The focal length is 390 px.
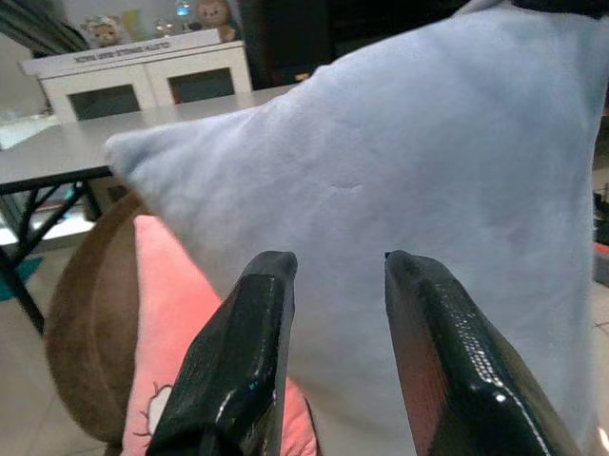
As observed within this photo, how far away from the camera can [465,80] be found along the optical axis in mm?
192

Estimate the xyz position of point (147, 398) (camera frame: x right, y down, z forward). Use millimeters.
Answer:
(-208, 220, 499)

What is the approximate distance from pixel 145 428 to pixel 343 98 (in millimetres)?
488

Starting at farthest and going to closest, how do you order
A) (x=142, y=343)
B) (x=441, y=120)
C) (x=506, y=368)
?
(x=142, y=343) > (x=441, y=120) > (x=506, y=368)

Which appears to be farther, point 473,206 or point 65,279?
point 65,279

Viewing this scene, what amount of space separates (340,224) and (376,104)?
6.2 centimetres

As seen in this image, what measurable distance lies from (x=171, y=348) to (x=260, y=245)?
0.389 metres

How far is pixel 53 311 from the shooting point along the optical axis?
574mm

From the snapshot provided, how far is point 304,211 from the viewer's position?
0.641 ft

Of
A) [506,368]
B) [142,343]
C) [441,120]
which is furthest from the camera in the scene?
[142,343]

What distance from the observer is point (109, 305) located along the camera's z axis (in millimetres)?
582

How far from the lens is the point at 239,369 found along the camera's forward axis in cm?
5.9

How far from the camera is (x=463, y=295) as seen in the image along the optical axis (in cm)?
7.2

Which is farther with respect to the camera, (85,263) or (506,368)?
(85,263)

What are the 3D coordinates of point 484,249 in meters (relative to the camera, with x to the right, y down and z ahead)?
(0.091, 0.011, 0.200)

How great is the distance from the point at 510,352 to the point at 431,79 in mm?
162

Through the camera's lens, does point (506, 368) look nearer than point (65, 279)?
Yes

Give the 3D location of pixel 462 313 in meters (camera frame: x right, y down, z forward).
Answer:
(0.027, 0.015, 0.067)

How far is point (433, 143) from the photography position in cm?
18.9

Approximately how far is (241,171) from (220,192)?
0.016 m

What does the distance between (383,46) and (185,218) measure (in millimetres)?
139

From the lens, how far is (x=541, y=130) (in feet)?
0.642

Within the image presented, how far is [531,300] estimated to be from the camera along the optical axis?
0.210 metres
